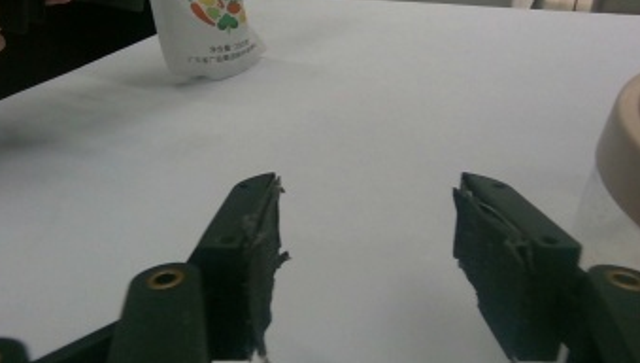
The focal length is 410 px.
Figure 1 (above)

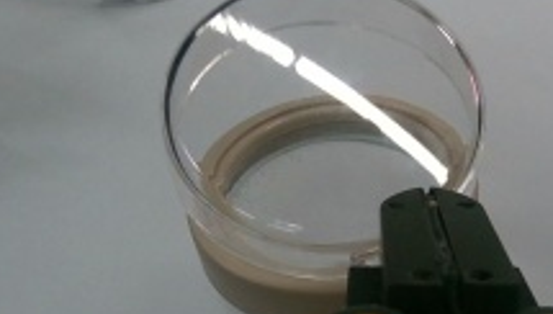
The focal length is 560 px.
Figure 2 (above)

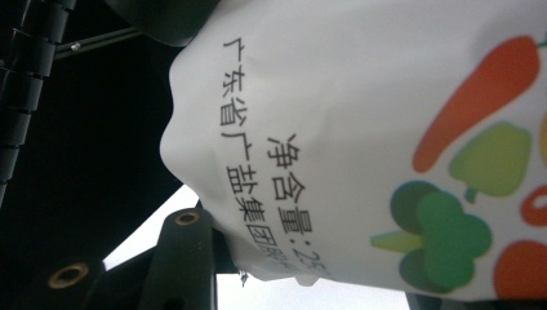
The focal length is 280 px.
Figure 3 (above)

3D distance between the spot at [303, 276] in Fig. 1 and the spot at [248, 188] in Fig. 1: 9.9 centimeters
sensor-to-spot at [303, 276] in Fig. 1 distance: 18.6 centimeters
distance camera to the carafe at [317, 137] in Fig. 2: 17.8 centimeters
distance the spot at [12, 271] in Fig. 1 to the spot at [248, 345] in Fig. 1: 19.6 centimeters
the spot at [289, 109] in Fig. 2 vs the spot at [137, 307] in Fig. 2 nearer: The spot at [289, 109] in Fig. 2
